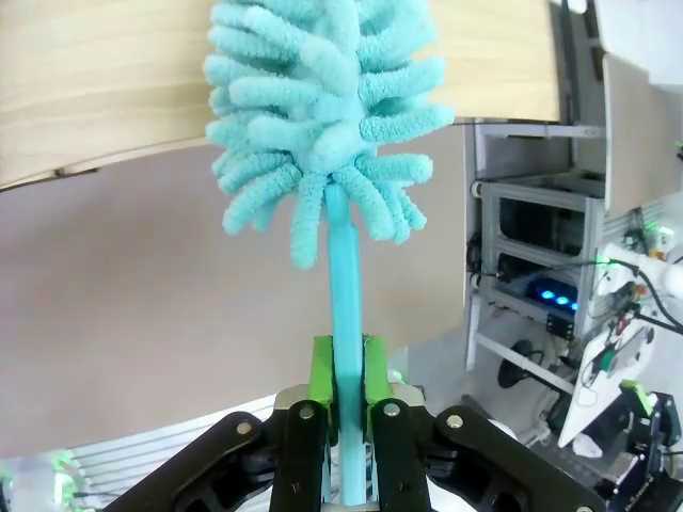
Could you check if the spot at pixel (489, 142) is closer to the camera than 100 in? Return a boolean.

True

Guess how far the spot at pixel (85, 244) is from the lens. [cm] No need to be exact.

It's 43 cm away.

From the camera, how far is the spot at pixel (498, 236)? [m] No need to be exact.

It's about 1.79 m away.

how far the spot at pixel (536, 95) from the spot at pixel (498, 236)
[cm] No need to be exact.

Looks like 165 cm.

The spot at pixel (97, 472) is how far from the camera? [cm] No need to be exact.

Its depth is about 64 cm.

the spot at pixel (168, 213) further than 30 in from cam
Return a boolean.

False

